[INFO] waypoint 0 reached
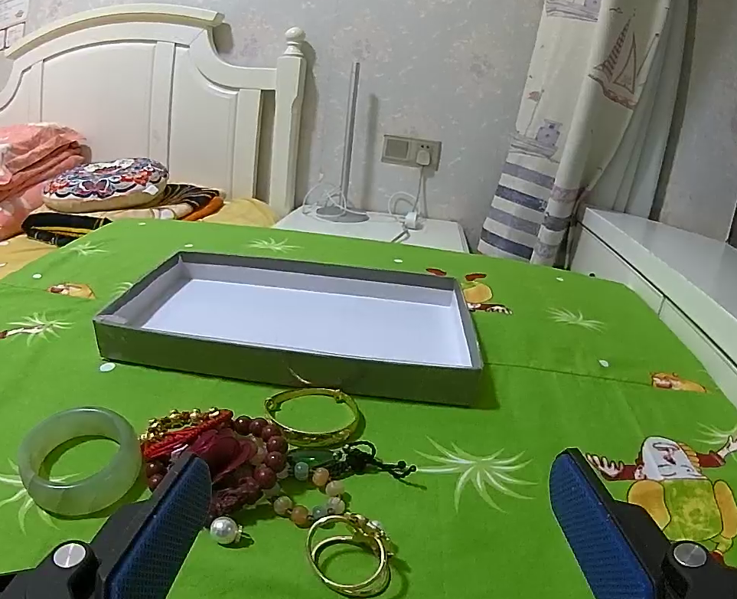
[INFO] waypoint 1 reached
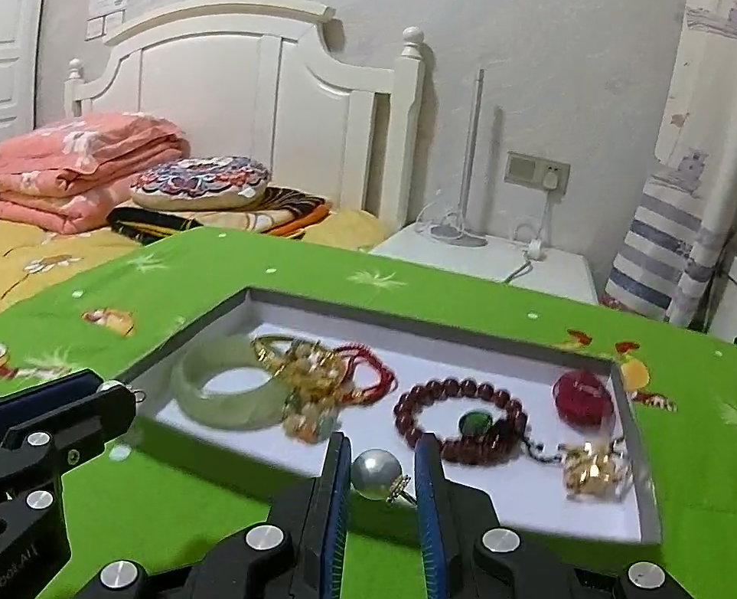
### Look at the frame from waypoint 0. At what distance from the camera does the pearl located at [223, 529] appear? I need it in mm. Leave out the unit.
194

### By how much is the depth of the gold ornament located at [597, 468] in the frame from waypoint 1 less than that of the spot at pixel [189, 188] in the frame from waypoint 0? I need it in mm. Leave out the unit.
1084

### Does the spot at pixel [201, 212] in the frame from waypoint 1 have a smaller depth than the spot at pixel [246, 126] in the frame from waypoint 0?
yes

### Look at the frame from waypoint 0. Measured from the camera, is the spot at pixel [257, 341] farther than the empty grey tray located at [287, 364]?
yes

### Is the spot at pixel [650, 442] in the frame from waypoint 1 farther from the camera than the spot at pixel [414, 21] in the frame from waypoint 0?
no

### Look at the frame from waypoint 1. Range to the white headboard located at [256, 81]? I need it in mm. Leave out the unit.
1339

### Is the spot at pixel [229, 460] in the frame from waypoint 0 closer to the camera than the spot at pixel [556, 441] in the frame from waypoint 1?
yes

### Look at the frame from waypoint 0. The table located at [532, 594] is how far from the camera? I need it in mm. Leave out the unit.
180

